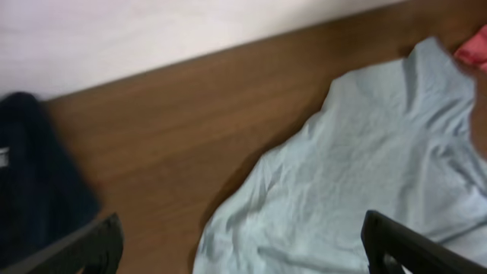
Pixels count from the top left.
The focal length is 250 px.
Question: After going 40 centimetres forward, am I still short of the dark navy garment at [49, 205]? Answer in JSON.
Answer: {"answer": false}

Question: Sideways distance, fingertips to the dark navy garment at [49, 205], in cm? Answer in JSON. Use signs: + is right.
Answer: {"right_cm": -25}

